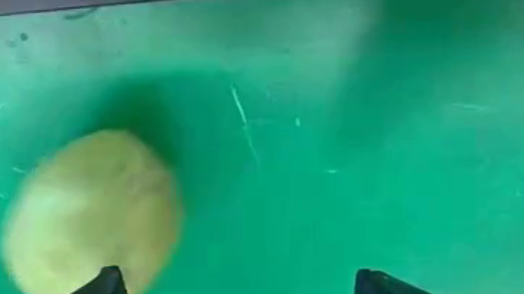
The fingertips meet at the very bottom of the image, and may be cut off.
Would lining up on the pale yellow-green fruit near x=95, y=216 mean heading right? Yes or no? no
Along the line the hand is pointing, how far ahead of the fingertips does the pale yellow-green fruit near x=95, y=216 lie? About 2.1 centimetres, forward only.
